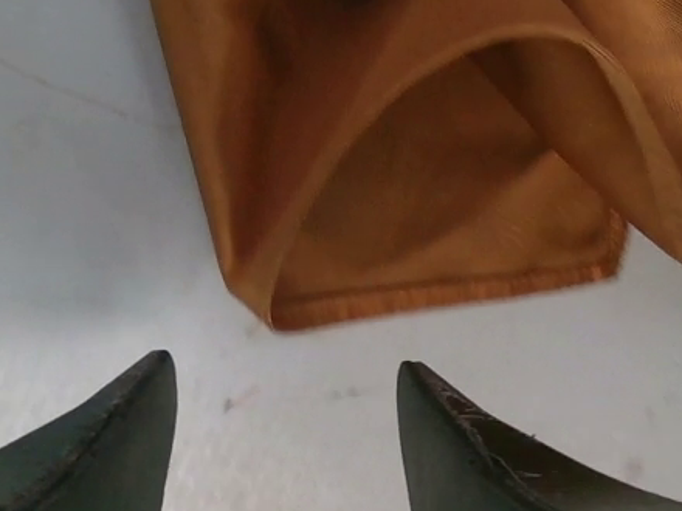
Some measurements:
closer to camera: pixel (611, 460) or pixel (93, 143)? Answer: That's pixel (93, 143).
Pixel (199, 381): how much farther than pixel (560, 457)? In mm, please. Answer: Looks like 75 mm.
If you stretched a string from pixel (566, 408) straight to pixel (560, 457), how long would it be? In mm, please. Answer: Close to 135 mm.
Along the viewing direction, how far away is pixel (566, 408)? In mm, please. Answer: It's about 220 mm away.
Which one is farther, camera-wise: pixel (211, 101) or pixel (492, 339)? Answer: Probably pixel (492, 339).
